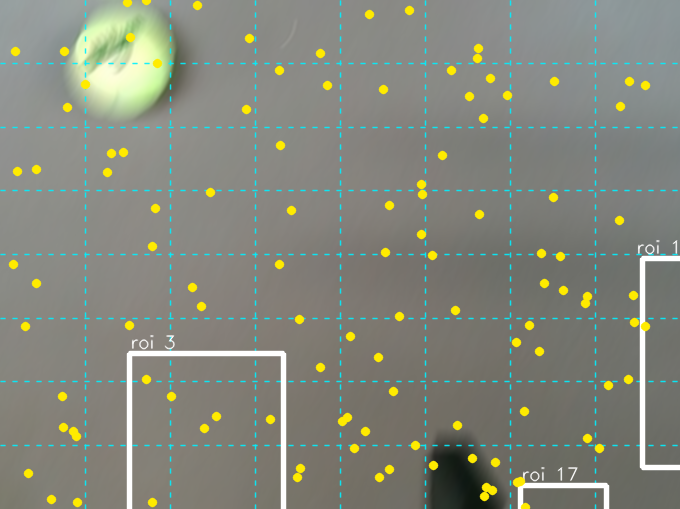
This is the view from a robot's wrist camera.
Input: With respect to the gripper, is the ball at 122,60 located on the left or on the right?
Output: left
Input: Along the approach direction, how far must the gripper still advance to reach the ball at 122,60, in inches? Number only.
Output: 14.5
